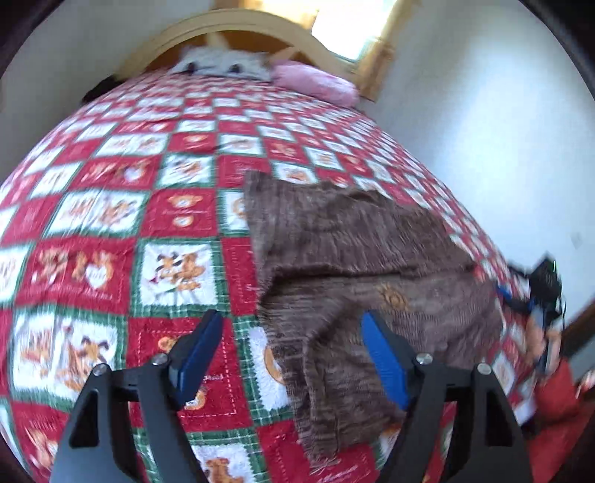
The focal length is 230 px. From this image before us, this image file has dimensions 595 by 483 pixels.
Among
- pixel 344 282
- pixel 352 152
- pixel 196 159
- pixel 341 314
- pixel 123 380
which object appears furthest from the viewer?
pixel 352 152

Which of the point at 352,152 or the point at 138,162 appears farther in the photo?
the point at 352,152

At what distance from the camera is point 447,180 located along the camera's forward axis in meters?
1.490

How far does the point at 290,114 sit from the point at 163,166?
0.556m

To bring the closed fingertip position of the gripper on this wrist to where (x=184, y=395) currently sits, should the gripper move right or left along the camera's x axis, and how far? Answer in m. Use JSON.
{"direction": "left", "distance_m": 0.036}

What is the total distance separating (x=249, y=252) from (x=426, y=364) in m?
0.209

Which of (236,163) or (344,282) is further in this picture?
(236,163)

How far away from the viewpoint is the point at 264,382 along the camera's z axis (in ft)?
0.524

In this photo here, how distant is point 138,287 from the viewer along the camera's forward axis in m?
0.173

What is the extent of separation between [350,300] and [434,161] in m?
1.990

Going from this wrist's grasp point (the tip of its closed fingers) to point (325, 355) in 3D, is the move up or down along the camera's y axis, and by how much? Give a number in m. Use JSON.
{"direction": "down", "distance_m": 0.057}

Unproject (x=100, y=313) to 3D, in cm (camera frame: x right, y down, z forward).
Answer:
(-16.6, 5.3, 14.1)

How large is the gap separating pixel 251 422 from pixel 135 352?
106mm

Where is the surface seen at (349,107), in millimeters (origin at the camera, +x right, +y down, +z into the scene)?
(387, -964, 1242)

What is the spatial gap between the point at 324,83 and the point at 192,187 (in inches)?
52.49

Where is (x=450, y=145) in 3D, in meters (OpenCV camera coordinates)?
(1.349, -0.909, 1.399)

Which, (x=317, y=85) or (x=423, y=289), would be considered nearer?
(x=423, y=289)

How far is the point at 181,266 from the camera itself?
8.07 inches

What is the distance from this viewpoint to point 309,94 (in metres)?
1.143

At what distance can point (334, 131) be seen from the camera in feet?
2.266

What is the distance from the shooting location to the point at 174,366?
0.065 m

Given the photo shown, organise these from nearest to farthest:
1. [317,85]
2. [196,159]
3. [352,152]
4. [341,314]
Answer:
[341,314]
[196,159]
[352,152]
[317,85]

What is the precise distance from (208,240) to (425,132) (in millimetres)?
2188

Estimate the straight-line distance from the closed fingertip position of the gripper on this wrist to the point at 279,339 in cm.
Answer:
6.8

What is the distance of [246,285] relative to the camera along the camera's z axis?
0.217 metres

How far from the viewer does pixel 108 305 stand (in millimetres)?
149

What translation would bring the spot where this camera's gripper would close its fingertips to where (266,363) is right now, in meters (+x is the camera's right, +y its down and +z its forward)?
(-0.020, 0.057, 0.041)
